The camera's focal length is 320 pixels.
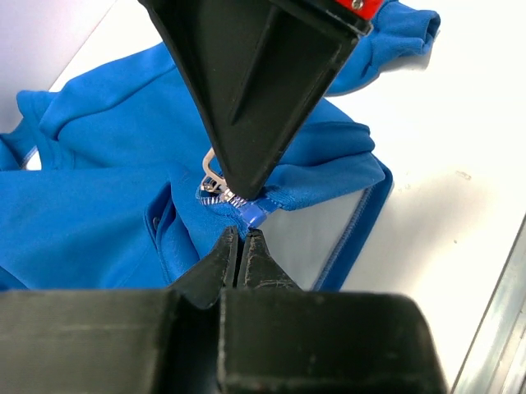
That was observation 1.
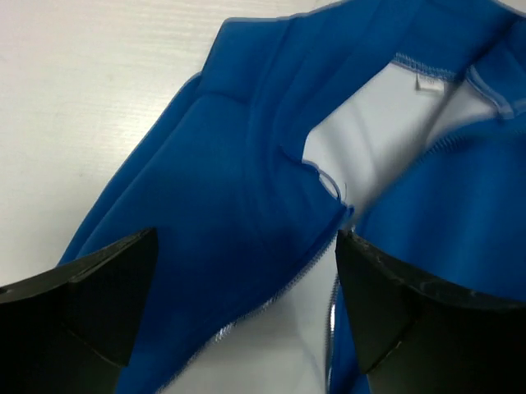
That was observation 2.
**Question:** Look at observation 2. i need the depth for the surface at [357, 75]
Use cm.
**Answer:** 22.6cm

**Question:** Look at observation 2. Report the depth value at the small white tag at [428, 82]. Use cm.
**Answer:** 24.6cm

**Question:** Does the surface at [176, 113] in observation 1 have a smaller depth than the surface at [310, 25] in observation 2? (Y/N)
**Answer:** N

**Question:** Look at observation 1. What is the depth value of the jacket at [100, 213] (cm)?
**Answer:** 35.3cm

